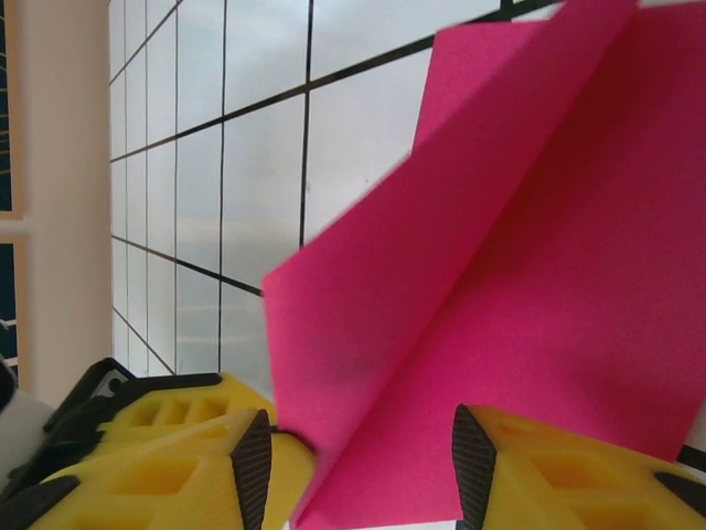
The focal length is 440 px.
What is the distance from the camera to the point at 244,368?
0.851 feet

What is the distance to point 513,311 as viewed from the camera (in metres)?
0.12

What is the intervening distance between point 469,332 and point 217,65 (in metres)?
0.24

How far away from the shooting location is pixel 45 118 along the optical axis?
0.57m

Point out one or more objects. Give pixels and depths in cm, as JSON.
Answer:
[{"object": "folded paper", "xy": [507, 288], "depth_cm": 11.7}]

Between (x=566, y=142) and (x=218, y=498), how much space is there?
0.342 ft

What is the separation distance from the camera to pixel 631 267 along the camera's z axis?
0.307ft

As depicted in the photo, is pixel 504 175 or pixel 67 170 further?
pixel 67 170

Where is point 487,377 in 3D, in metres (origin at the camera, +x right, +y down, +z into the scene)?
(0.038, 0.030, 0.123)

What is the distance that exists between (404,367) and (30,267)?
0.63 metres

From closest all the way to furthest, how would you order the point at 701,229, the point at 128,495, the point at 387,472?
the point at 128,495, the point at 701,229, the point at 387,472

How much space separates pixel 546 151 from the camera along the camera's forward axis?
4.24 inches

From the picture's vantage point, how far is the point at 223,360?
0.28 meters

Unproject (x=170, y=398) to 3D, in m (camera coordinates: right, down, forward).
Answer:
(-0.061, 0.043, 0.145)

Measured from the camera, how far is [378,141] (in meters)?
0.16

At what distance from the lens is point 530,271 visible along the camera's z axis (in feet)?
0.37

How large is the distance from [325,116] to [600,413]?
0.14m

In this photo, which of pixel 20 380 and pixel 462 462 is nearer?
pixel 462 462
